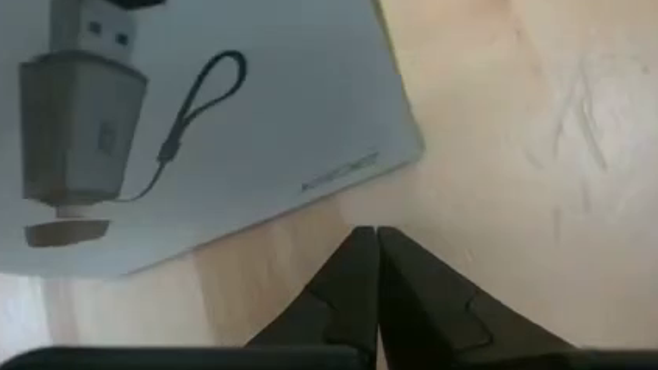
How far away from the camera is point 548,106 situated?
11.0 centimetres

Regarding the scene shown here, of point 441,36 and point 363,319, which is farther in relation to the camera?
point 441,36

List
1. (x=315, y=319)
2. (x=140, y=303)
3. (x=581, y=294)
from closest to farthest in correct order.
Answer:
(x=315, y=319) < (x=581, y=294) < (x=140, y=303)

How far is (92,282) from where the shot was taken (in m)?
0.13

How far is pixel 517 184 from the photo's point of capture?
0.361 feet

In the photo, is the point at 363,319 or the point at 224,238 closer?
the point at 363,319

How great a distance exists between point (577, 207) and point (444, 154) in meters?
0.03

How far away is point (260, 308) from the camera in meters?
0.12

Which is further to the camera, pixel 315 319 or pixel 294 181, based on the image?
pixel 294 181

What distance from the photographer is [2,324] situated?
0.443ft

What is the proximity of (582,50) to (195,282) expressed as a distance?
105 millimetres

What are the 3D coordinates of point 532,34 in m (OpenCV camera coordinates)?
(0.046, -0.034, 0.113)

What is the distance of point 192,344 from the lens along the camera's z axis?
123 millimetres

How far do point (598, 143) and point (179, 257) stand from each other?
0.10 meters

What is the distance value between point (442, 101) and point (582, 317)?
54 millimetres

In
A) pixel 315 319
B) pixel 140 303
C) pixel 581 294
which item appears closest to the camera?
pixel 315 319

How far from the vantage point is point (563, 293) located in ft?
0.35

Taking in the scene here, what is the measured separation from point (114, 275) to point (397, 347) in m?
0.08

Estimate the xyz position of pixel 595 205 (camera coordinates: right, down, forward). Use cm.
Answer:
(5.6, 0.4, 10.6)

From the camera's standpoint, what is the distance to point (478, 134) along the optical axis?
0.371ft

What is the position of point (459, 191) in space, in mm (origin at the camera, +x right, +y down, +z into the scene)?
(29, 1, 113)

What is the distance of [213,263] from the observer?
4.87 inches

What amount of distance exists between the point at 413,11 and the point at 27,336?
0.13 metres
